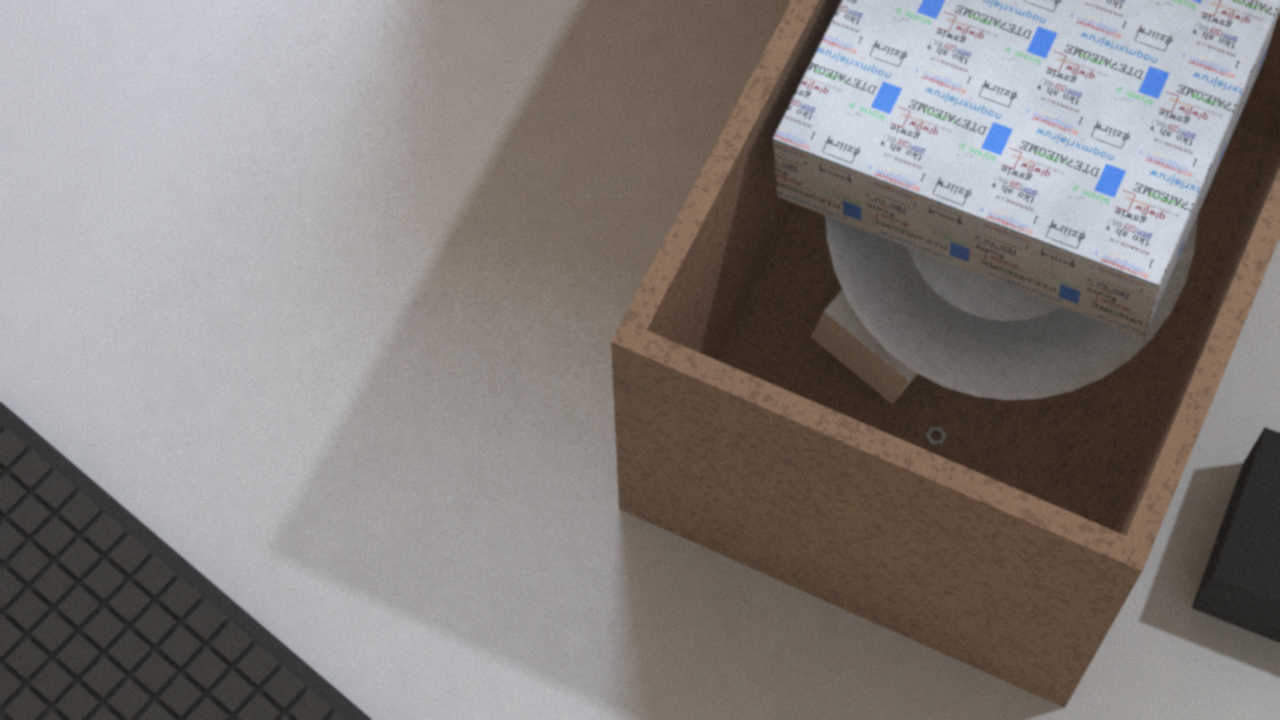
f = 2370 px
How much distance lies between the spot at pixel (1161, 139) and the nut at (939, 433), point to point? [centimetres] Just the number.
24
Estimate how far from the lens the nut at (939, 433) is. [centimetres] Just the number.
130
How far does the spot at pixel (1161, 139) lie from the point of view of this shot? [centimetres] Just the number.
112
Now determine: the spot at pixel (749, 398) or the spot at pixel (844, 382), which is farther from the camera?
spot at pixel (844, 382)
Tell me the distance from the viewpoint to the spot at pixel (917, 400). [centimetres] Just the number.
131
